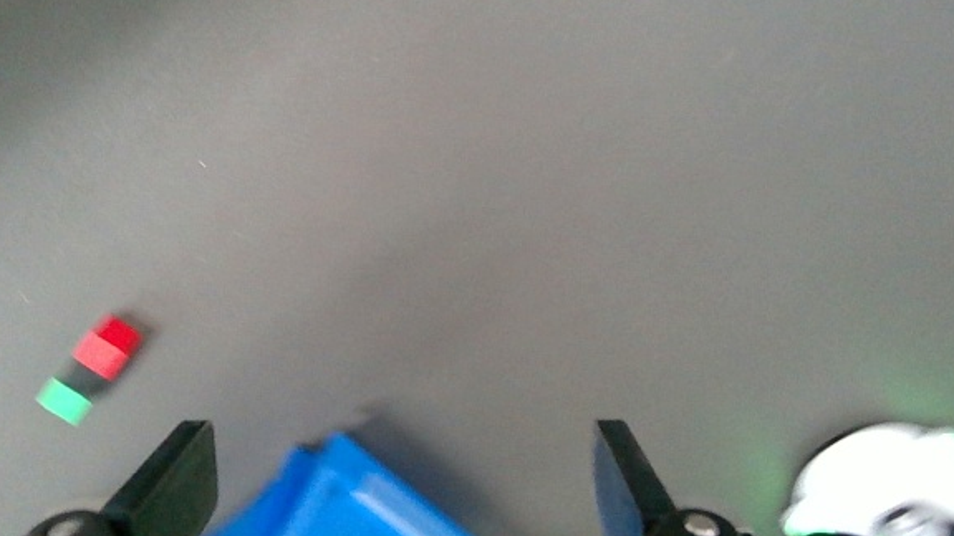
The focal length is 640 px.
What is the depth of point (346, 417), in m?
0.650
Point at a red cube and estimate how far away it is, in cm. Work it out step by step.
Position in the image: (106, 348)
Edges: (91, 368), (124, 323)
Apparent size = √((124 - 91)² + (368 - 323)²) = 56 px
Actual size ≈ 5.1 cm
Distance = focal length × actual size / apparent size = 640 × 5.1 / 56 = 58.3 cm
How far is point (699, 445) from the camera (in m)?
0.670
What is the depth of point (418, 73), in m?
0.524
